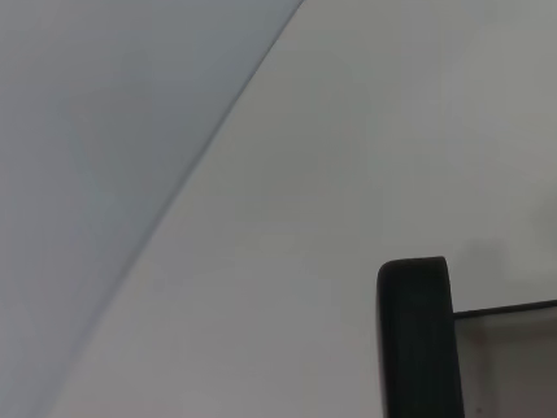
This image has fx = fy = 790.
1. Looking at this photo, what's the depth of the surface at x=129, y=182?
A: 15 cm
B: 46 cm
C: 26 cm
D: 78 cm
B
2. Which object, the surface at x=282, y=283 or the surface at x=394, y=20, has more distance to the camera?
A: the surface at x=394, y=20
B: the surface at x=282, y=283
A
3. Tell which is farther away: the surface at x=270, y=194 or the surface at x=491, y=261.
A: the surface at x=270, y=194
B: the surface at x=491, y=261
A
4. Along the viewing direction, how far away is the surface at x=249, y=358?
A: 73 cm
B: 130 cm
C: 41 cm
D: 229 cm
C
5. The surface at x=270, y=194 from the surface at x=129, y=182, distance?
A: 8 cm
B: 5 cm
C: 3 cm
A
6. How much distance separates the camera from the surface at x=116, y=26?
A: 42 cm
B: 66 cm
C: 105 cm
A
